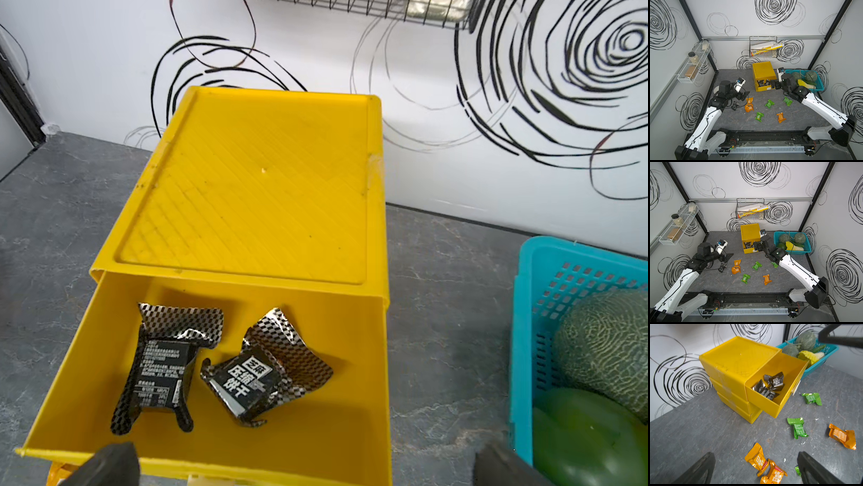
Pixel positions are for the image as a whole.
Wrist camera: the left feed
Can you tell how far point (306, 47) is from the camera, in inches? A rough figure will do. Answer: about 19 inches
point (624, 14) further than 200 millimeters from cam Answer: yes
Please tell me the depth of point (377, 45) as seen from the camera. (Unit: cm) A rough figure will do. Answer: about 45 centimeters
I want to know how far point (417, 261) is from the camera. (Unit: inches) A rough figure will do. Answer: about 20 inches
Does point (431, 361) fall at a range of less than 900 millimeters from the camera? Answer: yes
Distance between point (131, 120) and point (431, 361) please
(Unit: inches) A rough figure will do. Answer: about 24 inches
